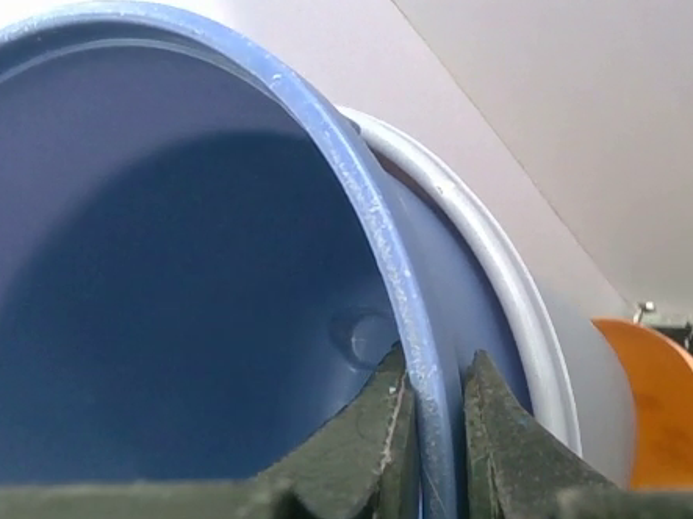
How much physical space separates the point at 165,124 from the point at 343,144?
0.11 meters

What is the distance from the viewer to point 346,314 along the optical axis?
26.5 centimetres

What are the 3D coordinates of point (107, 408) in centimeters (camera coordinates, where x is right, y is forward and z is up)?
(-8.9, 27.2, -5.7)

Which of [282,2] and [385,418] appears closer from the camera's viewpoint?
[385,418]

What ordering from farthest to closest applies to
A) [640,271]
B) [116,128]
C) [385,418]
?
[640,271]
[116,128]
[385,418]

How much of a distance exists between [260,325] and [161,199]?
6.0cm

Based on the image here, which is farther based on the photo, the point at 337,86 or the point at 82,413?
the point at 337,86

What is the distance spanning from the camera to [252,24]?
22.05 inches

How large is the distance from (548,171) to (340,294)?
20.25 inches

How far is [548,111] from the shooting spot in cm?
64.4

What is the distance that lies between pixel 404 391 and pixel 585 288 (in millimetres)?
735

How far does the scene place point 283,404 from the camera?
27.7cm

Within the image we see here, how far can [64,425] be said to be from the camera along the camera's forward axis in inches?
10.58

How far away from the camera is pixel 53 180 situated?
0.24 meters

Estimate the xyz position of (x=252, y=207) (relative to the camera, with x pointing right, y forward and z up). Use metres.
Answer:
(-0.032, 0.245, 0.018)

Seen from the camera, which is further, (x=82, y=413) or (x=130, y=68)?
(x=82, y=413)

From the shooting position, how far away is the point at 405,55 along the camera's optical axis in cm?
64.4

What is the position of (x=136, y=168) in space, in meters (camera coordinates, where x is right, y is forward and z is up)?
(-0.069, 0.241, 0.031)

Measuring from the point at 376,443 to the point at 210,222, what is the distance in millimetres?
178

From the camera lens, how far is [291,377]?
0.905 feet

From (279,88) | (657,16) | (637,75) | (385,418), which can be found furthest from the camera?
(637,75)

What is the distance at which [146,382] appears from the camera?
27.3 centimetres
